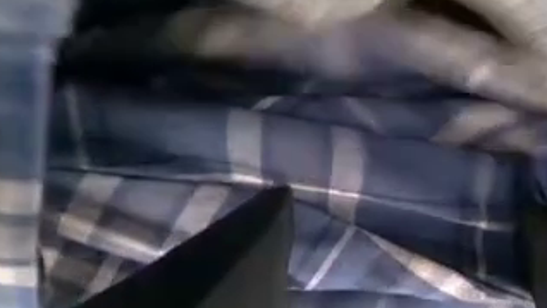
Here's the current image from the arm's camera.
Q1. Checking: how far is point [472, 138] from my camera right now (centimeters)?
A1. around 10.0 cm

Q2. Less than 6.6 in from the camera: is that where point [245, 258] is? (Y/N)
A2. Y

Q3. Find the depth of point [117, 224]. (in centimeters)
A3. around 10.9 cm

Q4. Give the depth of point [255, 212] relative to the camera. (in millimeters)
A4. around 94 mm

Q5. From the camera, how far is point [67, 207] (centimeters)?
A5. around 10.9 cm

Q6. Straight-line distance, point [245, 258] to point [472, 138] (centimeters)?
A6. around 4.9 cm

